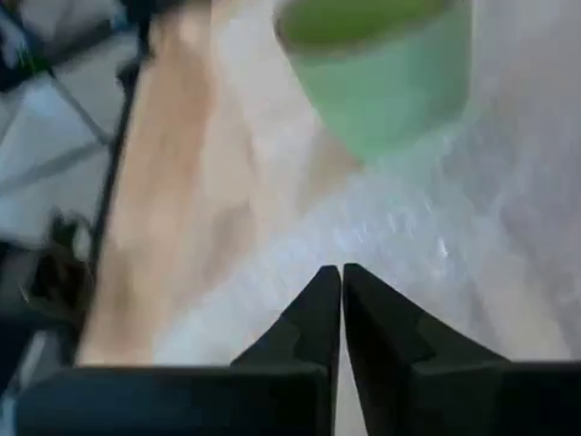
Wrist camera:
- Calculate the distance from the surface at (426, 256) to the surface at (478, 198). No need to be exact.
- approx. 40 millimetres
- I want to know how far the surface at (347, 323) is from the camera. No need to be exact.
- approx. 92 millimetres
- Between the surface at (214, 246) and the surface at (237, 348), what's closest to the camera?
- the surface at (237, 348)
- Distance of the surface at (475, 185) from the lens? No need to be exact.
- approx. 192 millimetres
- Estimate the camera's range to the surface at (426, 256). No need to be exact.
- approx. 181 millimetres
- distance from camera to the surface at (478, 198)? No need to be exact.
- approx. 187 millimetres
- Compute the norm of the vector from the surface at (237, 348) to the surface at (214, 246). No need to be exact.
- approx. 67 millimetres
